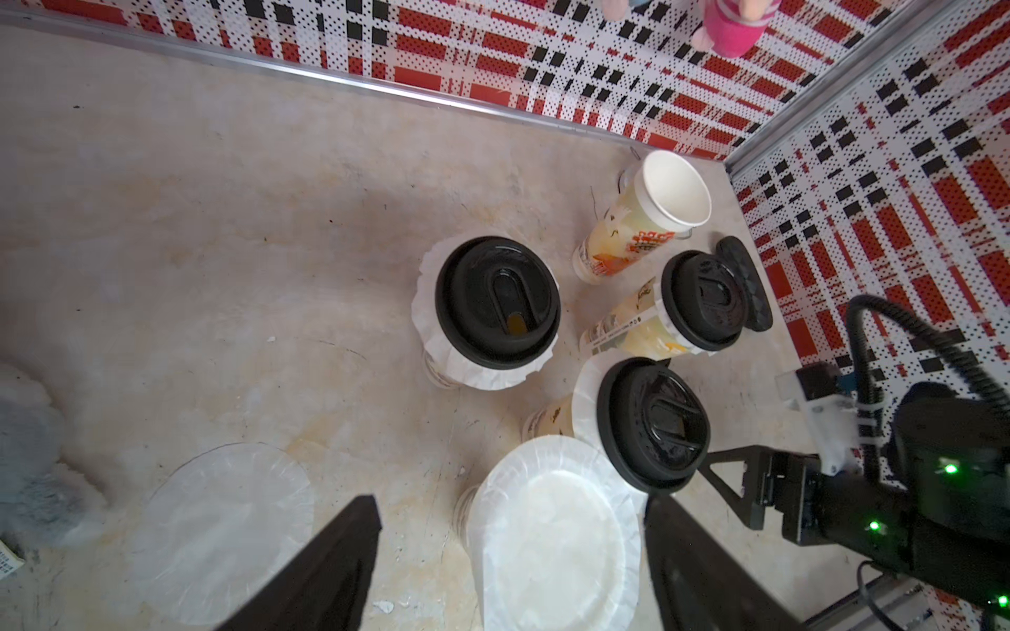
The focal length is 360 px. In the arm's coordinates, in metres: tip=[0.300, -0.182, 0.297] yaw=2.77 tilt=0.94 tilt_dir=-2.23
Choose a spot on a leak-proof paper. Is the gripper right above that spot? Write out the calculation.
Leak-proof paper: pixel (552, 524)
Where the gripper would land: (402, 489)
Error right in the image ≈ 0.072 m
Error up in the image ≈ -0.016 m
Image right, in the arm's axes = (cos(yaw), sin(yaw)) = (cos(2.77), sin(2.77)) = (-0.932, 0.363)
Image up, in the arm's axes = (-sin(yaw), cos(yaw)) = (-0.363, -0.932)
Move = error right × image right + error up × image up = 0.072 × (-0.932, 0.363) + (-0.016) × (-0.363, -0.932) = (-0.061, 0.041) m
Goal = tip + move = (0.300, -0.182) + (-0.061, 0.041) = (0.239, -0.141) m
Distance to move = √((-0.061)² + 0.041²) = 0.073 m
Lined up (within 0.02 m)? 0.073 ≥ 0.02, so no
